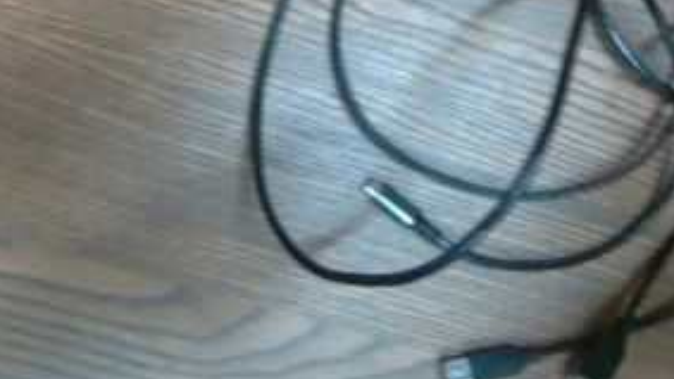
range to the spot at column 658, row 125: 0.40 m.
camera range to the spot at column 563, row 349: 0.40 m.
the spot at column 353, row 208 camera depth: 0.38 m.
